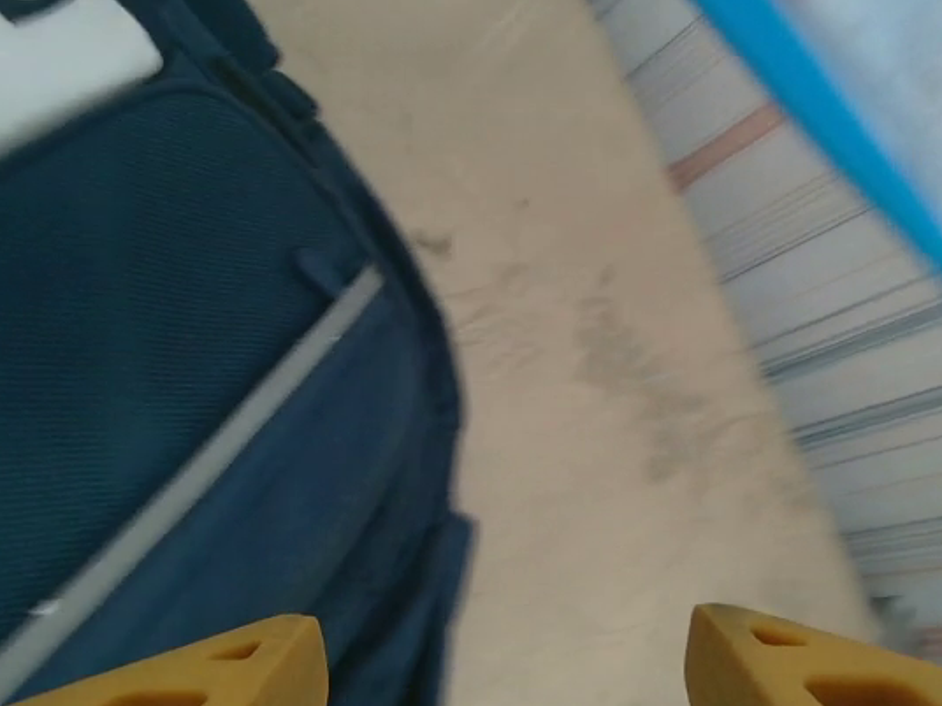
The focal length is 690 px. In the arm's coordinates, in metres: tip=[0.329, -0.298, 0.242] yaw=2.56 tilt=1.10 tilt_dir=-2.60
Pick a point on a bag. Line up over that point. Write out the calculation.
Bag: at (197, 389)
Where the gripper would land: (158, 686)
Error right in the image ≈ -0.010 m (as if seen from straight overhead; perspective puts the point's pixel right of the landing spot)
Error up in the image ≈ 0.092 m
Image right, in the arm's axes = (cos(yaw), sin(yaw)) = (cos(2.56), sin(2.56)) = (-0.836, 0.549)
Image up, in the arm's axes = (-sin(yaw), cos(yaw)) = (-0.549, -0.836)
Move = error right × image right + error up × image up = -0.010 × (-0.836, 0.549) + 0.092 × (-0.549, -0.836) = (-0.042, -0.082) m
New position = tip + move = (0.329, -0.298) + (-0.042, -0.082) = (0.287, -0.380) m
Length of the move = √((-0.042)² + (-0.082)²) = 0.092 m
Already lined up (within 0.02 m)? 0.092 ≥ 0.02, so no
